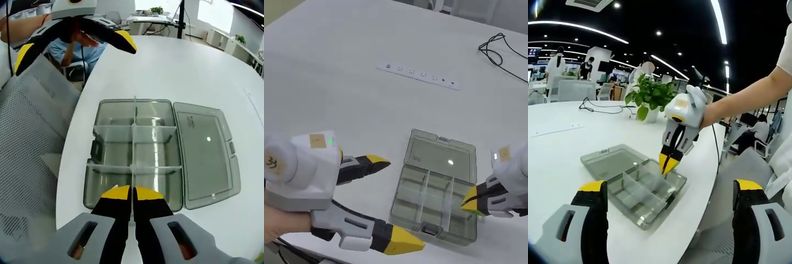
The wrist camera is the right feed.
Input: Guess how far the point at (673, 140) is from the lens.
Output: about 27.2 centimetres
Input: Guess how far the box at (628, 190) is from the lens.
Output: about 23.8 centimetres
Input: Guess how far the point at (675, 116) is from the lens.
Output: about 21.5 centimetres
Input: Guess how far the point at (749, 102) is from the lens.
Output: about 22.4 centimetres
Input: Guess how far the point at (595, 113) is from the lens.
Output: about 67.0 centimetres
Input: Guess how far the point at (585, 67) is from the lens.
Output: about 267.4 centimetres
